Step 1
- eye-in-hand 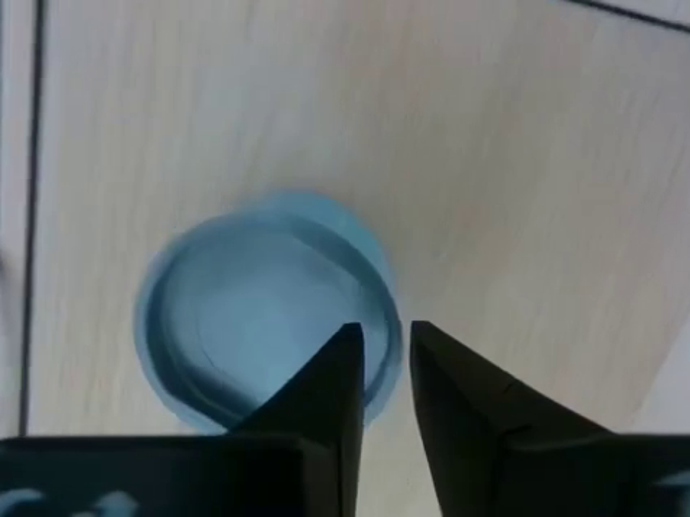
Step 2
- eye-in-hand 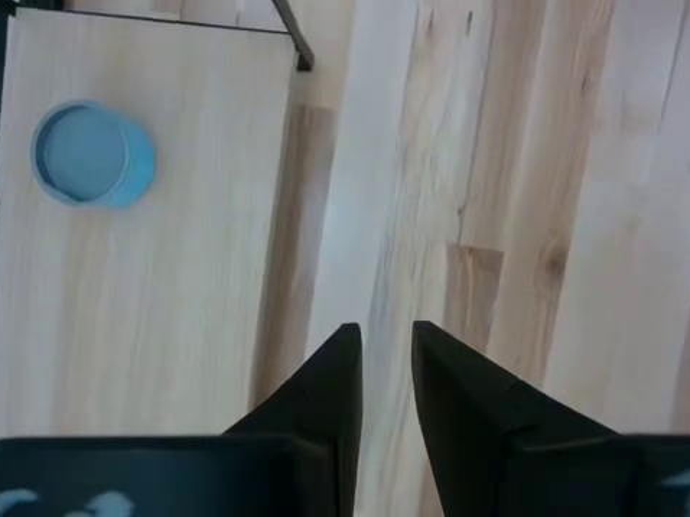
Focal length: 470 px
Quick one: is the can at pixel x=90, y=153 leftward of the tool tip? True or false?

True.

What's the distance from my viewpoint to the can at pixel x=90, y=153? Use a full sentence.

The can at pixel x=90, y=153 sits 28.9 cm from the camera.

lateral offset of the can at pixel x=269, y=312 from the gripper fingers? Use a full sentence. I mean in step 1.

Compared with the fingertips, the can at pixel x=269, y=312 sits off to the side by 3.1 cm to the left.

